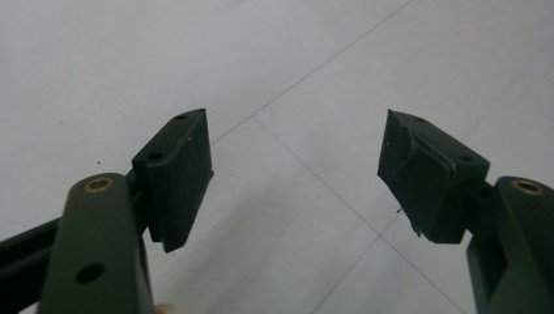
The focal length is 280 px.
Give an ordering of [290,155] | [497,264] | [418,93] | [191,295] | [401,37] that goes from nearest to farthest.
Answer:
[497,264] < [191,295] < [290,155] < [418,93] < [401,37]

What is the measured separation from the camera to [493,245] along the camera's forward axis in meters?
0.067

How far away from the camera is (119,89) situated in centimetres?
17.1

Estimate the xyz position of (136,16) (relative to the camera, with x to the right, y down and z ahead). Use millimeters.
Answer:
(-101, -101, 202)

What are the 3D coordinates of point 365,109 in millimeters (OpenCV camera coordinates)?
(52, -29, 169)

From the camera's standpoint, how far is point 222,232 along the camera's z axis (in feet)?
0.435

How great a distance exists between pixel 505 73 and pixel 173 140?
0.209 m

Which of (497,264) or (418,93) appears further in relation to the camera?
(418,93)

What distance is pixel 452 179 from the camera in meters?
0.073

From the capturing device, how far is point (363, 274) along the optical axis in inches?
4.94

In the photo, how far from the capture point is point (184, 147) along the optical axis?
83 mm

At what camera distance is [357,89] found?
0.176 meters

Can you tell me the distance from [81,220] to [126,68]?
0.484 feet

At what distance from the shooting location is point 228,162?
15.0cm

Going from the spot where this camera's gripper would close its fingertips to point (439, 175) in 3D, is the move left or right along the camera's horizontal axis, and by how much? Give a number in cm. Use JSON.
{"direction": "right", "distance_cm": 4.0}

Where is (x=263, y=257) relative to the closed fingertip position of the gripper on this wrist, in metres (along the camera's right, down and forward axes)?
(-0.011, 0.050, 0.020)

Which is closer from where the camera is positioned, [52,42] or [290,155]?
[290,155]

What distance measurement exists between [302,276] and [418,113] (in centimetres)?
11.6

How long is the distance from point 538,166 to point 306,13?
17.1 centimetres

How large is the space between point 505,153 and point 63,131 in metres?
0.245

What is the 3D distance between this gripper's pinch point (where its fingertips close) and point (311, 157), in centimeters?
4.7

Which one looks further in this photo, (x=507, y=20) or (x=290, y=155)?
(x=507, y=20)

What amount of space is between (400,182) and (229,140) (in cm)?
9.2

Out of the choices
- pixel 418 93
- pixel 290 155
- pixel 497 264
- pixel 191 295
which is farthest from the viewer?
pixel 418 93

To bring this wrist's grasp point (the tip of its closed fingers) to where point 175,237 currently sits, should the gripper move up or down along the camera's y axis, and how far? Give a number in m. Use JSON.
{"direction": "down", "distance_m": 0.028}

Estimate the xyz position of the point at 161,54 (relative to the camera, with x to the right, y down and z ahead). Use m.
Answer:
(-0.076, -0.068, 0.186)

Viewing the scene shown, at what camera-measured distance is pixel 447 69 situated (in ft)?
0.600
